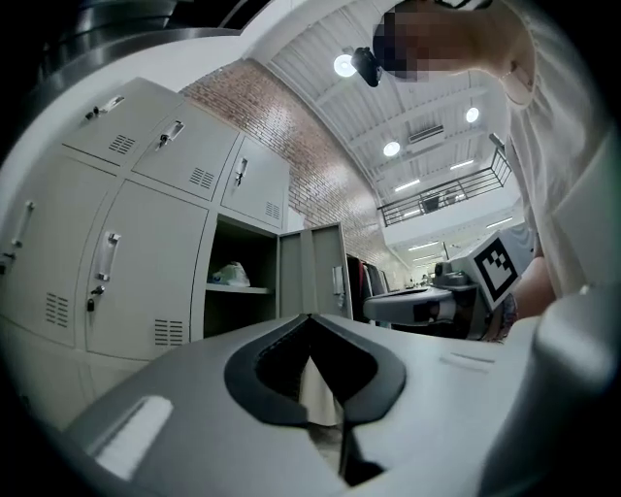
Find the depth of pixel x=278, y=302. Roughly is fine. Don't use digits.
Fifty centimetres.
From the camera's point of view, is pixel x=340, y=204 more than 110 centimetres away?
Yes.
Camera-wise, pixel x=349, y=259 or pixel x=231, y=177, which is closer?
Pixel x=231, y=177.
Compare pixel x=446, y=228 with pixel x=367, y=157: which one is closer to the camera?
Pixel x=446, y=228.
is pixel x=438, y=221 further away than 750 centimetres from cam
No.
Not the pixel distance, the real one: how far is pixel x=278, y=302 from pixel x=340, y=204? Roughly is fine. Don't use digits.
Two hundred ten centimetres.
